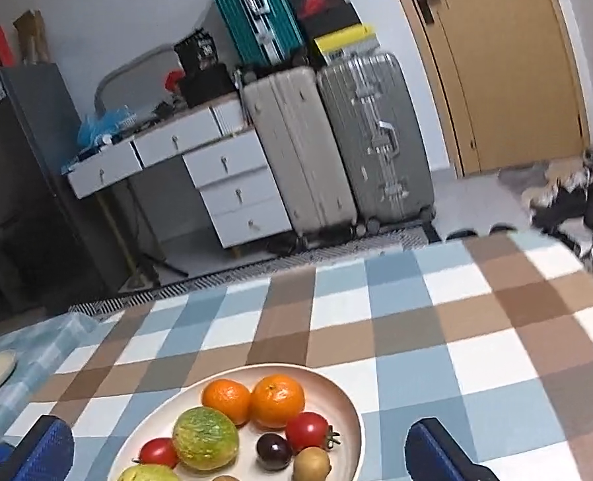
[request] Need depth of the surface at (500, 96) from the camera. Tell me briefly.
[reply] The surface at (500, 96) sits about 6.7 ft away.
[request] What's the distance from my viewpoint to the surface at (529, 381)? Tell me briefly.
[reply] It's roughly 0.9 ft from the lens.
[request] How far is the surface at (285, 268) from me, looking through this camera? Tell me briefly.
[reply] Its depth is about 5.7 ft.
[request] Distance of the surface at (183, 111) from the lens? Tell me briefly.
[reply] That's 6.0 ft.
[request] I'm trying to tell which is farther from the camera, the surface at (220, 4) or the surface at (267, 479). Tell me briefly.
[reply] The surface at (220, 4), I'd say.
